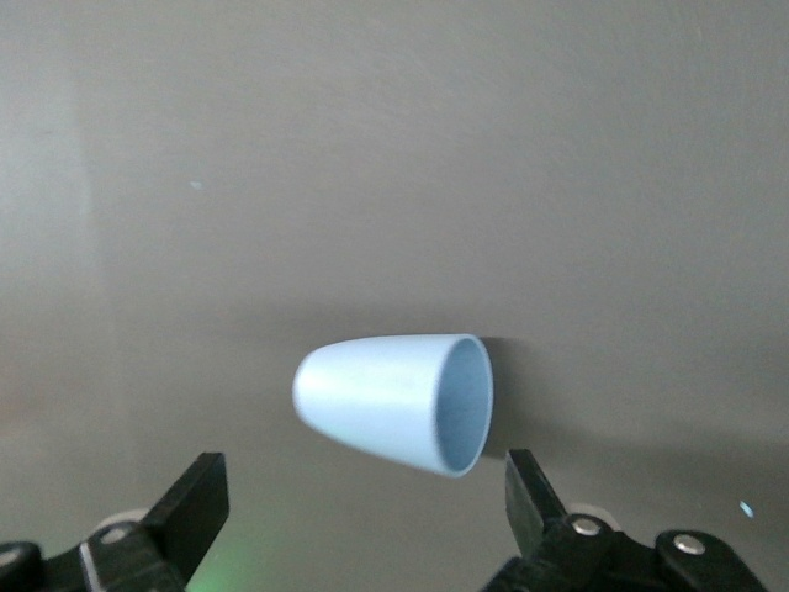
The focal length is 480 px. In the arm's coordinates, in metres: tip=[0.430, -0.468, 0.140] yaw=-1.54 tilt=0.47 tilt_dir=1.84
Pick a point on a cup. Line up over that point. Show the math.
Cup: pixel (407, 400)
Spot straight below the gripper: (480, 366)
Error right in the picture ≈ -0.023 m
Error up in the picture ≈ -0.005 m
Picture right, in the arm's axes = (cos(yaw), sin(yaw)) = (cos(-1.54), sin(-1.54)) = (0.031, -1.000)
Picture up, in the arm's axes = (-sin(yaw), cos(yaw)) = (1.000, 0.031)
Move = error right · picture right + error up · picture up = -0.023 · (0.031, -1.000) + (-0.005) · (1.000, 0.031) = (-0.006, 0.023) m
New position = tip + move = (0.430, -0.468) + (-0.006, 0.023) = (0.424, -0.445) m
Distance to move = √((-0.006)² + 0.023²) = 0.024 m
Lined up before the move (within 0.02 m)? 0.024 ≥ 0.02, so no
